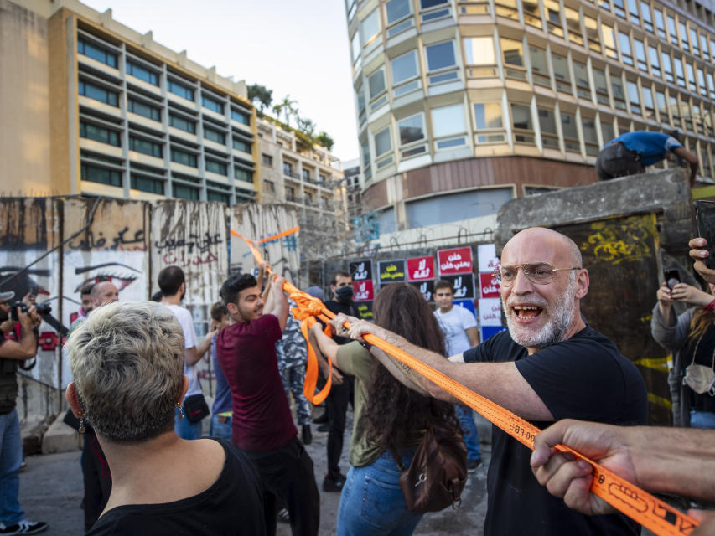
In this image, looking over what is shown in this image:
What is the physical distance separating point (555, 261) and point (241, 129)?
52529 millimetres

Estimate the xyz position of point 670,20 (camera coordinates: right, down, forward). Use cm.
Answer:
(1921, -1522, 2647)

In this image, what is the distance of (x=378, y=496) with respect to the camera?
2327 millimetres

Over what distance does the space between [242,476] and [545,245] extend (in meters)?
1.50

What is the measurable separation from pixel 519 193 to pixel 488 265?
1218 cm

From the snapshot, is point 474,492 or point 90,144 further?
point 90,144

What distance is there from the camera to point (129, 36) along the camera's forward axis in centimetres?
3808

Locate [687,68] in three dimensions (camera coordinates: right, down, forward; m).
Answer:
(20.59, -12.50, 26.98)

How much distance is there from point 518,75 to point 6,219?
19718mm

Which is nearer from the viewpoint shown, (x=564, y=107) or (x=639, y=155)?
(x=639, y=155)

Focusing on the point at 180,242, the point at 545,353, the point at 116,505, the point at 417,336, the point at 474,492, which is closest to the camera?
the point at 116,505

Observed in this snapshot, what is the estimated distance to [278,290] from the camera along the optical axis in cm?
333

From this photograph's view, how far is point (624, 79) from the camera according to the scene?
22905 mm

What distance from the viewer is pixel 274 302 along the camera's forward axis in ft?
11.0

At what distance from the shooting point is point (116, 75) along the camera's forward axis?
36.3 meters

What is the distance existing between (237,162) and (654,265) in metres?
49.7

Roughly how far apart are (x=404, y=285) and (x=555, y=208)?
9.77ft

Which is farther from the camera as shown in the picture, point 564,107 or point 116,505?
point 564,107

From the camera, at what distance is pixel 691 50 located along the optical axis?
27.5m

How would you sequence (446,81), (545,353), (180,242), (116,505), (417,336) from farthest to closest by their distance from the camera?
1. (446,81)
2. (180,242)
3. (417,336)
4. (545,353)
5. (116,505)

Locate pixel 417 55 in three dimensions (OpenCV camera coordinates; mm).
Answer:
(2683, -9676, 19155)

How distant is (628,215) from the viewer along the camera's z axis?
15.0 ft

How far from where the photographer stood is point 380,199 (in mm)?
20374
